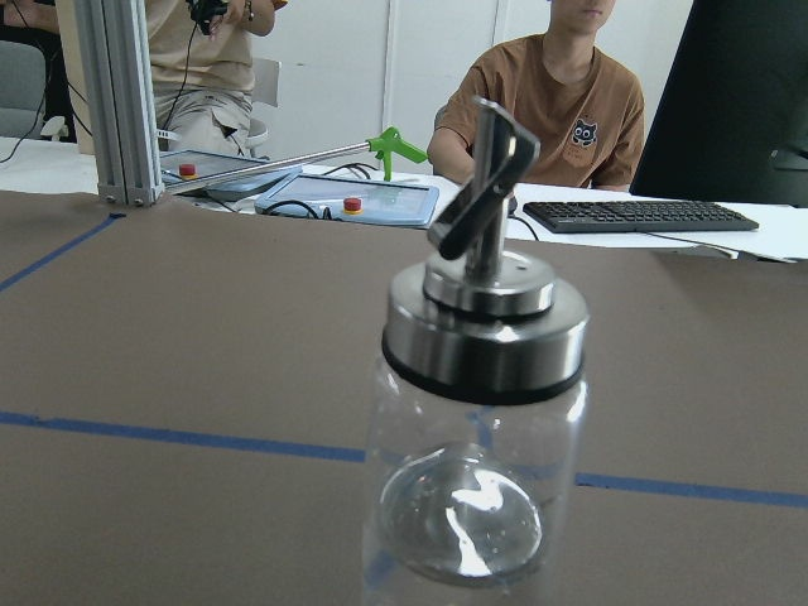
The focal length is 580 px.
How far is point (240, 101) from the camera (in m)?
1.71
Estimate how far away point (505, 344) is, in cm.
12.8
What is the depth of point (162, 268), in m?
0.54
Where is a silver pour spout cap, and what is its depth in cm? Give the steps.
Location: (484, 328)
Edges: (474, 402), (516, 122)
Size in the image = √((516 - 474)² + (402 - 122)²) = 283 px
True size ≈ 6.3 cm
Distance = focal length · true size / size in the image = 580 · 6.3 / 283 = 12.9 cm
